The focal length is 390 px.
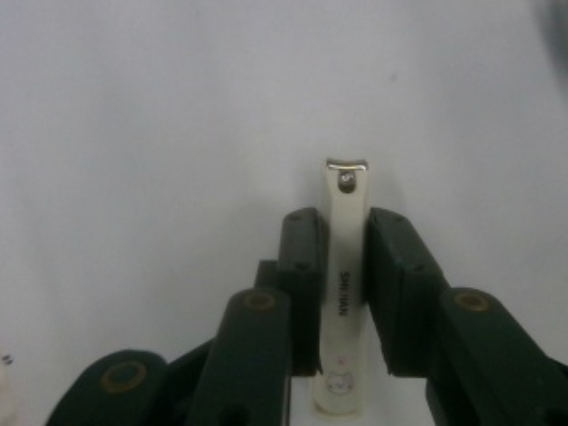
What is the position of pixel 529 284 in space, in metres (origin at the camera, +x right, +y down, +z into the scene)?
(0.077, 0.022, 0.115)

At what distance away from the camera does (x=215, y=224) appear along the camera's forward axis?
0.405 feet

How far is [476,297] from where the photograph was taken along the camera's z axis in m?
0.066

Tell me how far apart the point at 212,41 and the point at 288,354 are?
104 mm

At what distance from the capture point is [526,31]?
0.385 ft

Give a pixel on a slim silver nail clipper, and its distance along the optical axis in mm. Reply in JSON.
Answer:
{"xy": [343, 187], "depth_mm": 86}

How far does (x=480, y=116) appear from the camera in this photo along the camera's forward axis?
0.386ft

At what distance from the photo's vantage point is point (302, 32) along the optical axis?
0.123m

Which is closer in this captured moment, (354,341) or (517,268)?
(354,341)

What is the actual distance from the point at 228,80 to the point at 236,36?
0.015 m

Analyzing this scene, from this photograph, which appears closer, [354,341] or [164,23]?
[354,341]

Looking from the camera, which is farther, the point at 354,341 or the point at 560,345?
the point at 560,345

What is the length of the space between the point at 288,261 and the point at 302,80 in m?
0.070

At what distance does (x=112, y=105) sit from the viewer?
4.99 inches

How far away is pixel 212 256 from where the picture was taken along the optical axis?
0.123m

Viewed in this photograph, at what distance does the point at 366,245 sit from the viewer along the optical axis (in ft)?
0.292

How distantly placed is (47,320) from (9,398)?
27 millimetres

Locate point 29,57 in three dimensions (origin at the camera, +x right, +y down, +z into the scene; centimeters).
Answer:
(-8.2, -5.0, 12.9)
